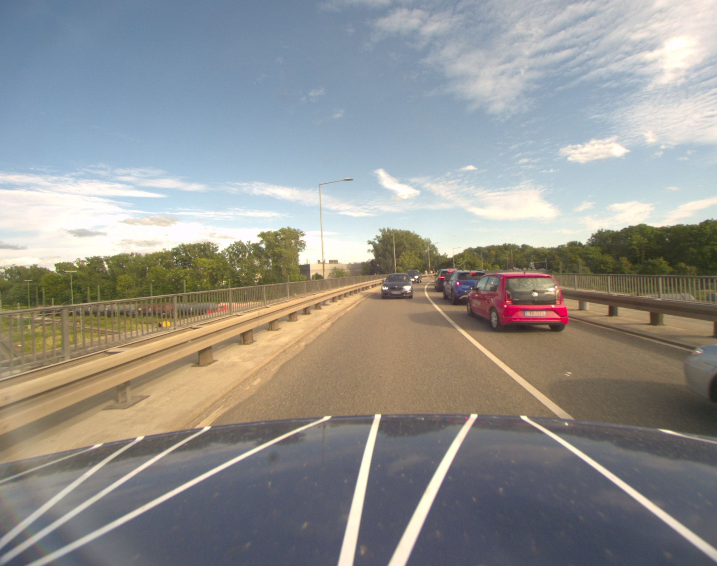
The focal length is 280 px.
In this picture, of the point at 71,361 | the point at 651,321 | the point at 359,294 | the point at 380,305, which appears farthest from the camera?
the point at 359,294

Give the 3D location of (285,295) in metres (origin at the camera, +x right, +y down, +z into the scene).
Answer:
(-3.64, 0.62, 14.66)

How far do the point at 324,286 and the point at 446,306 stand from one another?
35.0ft

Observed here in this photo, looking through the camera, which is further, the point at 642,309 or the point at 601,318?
the point at 601,318

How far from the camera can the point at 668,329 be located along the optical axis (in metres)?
6.32

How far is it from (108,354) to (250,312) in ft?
19.3

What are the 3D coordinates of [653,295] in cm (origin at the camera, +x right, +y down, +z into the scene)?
(1016, 45, 907)

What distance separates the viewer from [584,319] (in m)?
8.26

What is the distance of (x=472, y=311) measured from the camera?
8.73 metres

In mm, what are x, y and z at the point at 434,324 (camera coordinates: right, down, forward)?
(2370, 1268, 8668)

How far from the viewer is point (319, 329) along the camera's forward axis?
8347 mm

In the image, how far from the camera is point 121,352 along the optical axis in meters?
6.67

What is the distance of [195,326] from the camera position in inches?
387

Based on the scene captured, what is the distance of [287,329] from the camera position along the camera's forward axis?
26.7 feet

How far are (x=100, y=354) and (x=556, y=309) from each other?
9431 millimetres

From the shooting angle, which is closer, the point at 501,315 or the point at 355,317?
the point at 501,315

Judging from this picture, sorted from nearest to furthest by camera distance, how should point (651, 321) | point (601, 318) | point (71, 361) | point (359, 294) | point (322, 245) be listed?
point (71, 361) → point (651, 321) → point (601, 318) → point (359, 294) → point (322, 245)

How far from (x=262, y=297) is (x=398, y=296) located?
8441 millimetres

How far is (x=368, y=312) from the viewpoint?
38.4ft

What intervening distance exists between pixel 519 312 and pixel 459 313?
532cm

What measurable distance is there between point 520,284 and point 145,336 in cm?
1010

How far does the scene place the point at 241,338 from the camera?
17.3 feet

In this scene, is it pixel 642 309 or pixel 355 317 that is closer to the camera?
pixel 642 309
